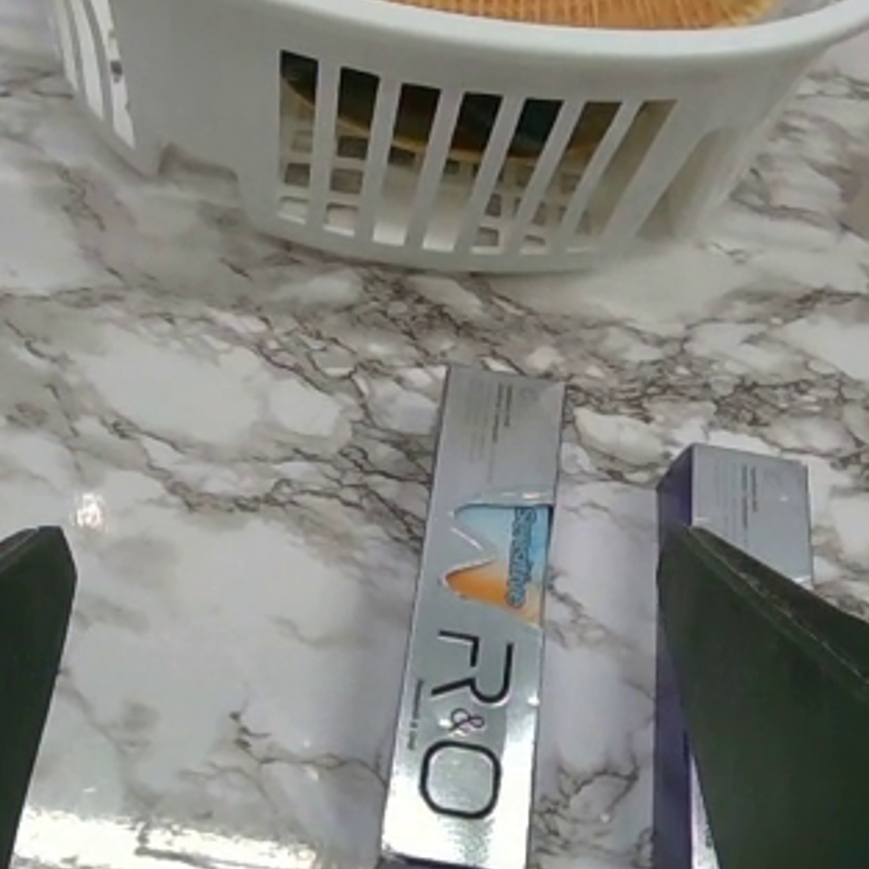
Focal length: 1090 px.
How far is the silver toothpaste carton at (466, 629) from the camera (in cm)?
37.8
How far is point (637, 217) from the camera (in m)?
0.464
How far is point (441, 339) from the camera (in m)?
0.482
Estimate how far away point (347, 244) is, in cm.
47.9
